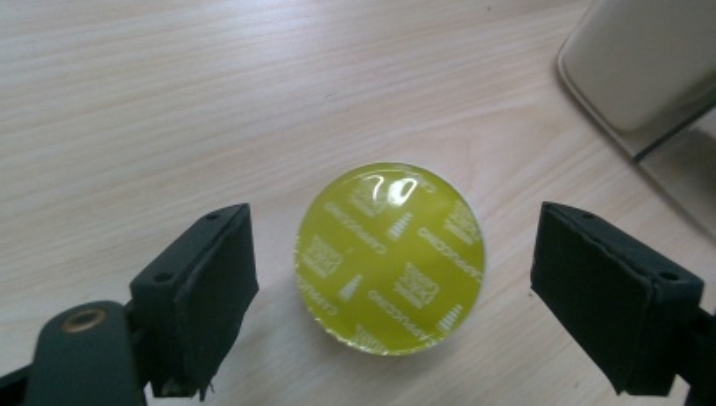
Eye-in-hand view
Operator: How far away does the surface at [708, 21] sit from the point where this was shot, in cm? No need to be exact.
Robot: 14
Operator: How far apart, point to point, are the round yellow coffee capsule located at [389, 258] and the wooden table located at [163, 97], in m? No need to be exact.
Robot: 0.13
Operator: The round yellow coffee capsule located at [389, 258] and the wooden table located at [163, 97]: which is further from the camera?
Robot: wooden table
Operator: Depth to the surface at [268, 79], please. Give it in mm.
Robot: 177
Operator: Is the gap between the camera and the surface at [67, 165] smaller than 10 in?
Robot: yes
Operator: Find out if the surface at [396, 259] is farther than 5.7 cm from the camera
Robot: yes
